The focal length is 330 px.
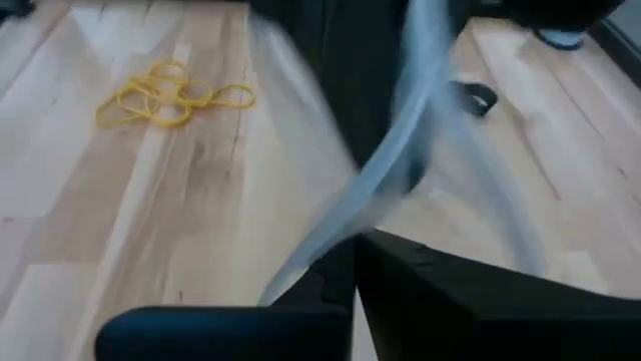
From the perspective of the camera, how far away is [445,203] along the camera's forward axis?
10.39 inches

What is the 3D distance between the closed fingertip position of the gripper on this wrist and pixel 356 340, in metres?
0.120

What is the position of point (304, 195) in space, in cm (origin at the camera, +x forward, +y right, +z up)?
(25.7, -1.3, -0.9)

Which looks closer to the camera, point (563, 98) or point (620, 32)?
point (563, 98)

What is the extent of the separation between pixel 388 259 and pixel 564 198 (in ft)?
0.913

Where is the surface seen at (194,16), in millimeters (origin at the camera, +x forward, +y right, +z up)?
(387, -153, 200)

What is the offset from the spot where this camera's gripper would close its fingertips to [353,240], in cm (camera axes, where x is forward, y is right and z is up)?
(-1.7, -0.2, 0.2)

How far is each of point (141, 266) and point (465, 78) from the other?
36.1 cm

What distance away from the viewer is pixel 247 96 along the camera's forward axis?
31.5cm

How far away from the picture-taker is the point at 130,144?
27.0cm

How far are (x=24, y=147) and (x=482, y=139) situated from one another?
396 mm

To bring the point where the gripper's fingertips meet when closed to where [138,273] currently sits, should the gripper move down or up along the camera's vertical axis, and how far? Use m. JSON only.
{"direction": "down", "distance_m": 0.041}

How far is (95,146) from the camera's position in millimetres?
266

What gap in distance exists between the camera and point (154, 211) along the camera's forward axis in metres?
0.237

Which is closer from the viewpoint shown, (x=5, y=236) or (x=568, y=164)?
(x=5, y=236)

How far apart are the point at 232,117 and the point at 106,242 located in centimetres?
14.2

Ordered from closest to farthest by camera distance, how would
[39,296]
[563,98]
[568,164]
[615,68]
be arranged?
[39,296] → [568,164] → [563,98] → [615,68]

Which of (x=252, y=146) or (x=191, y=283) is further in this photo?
(x=252, y=146)

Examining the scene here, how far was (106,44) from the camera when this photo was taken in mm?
341

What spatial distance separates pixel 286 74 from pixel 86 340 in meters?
0.274

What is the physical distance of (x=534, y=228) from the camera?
0.257 metres

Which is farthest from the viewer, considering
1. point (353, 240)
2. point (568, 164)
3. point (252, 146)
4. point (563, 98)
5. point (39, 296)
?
point (563, 98)

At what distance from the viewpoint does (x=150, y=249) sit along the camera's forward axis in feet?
0.725

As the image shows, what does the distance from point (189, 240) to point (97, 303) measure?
64 mm

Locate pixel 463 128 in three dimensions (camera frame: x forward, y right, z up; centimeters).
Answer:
(31.6, 13.8, 5.3)

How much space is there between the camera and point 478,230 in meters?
0.252

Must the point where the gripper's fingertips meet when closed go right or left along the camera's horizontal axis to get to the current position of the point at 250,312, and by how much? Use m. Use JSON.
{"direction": "left", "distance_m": 0.018}
